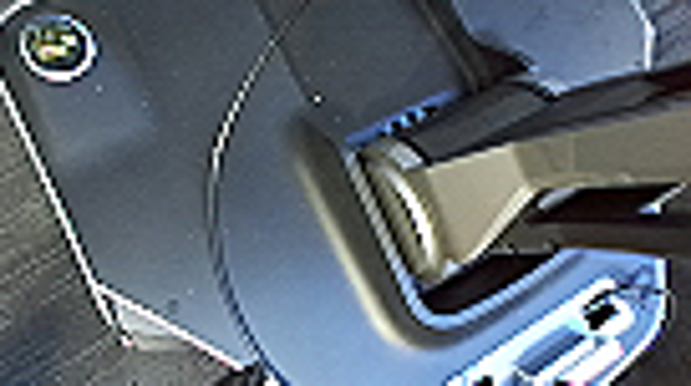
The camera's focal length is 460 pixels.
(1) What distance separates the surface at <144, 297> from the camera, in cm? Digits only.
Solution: 36
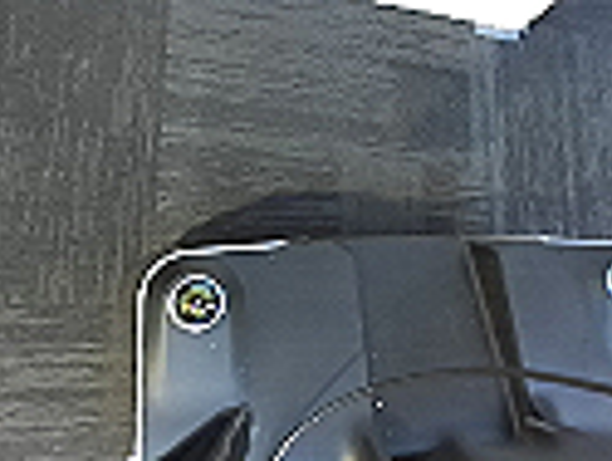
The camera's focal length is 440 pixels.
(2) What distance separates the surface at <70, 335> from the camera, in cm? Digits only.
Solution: 63
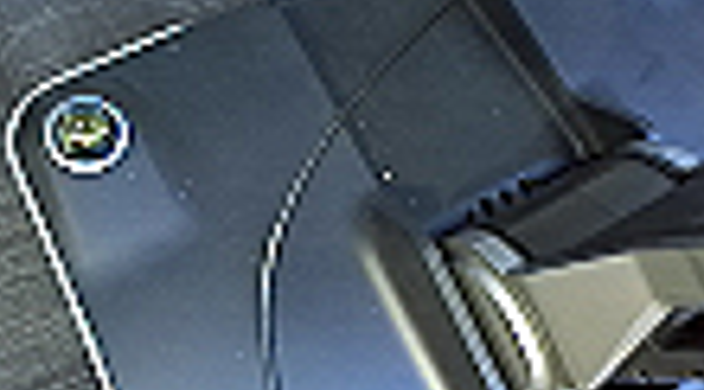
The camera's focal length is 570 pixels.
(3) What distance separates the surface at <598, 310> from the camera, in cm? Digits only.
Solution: 28
